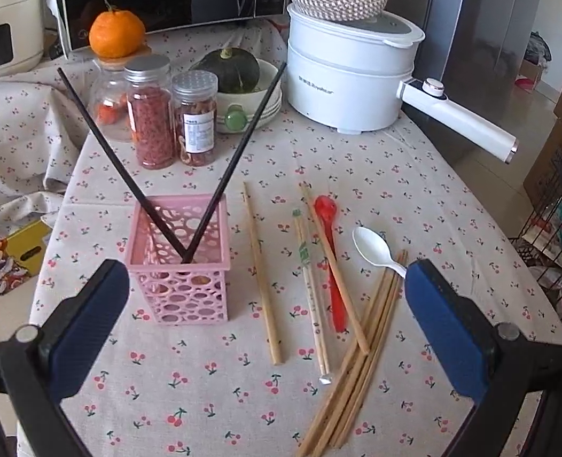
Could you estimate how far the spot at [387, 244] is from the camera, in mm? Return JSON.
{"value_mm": 382}
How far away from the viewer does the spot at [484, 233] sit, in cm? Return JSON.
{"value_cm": 39.8}
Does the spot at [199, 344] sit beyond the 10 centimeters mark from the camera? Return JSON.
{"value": true}
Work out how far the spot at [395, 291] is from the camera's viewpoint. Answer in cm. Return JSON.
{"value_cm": 33.2}
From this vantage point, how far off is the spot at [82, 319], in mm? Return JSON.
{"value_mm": 77}
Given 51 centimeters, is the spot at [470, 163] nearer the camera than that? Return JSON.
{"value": false}
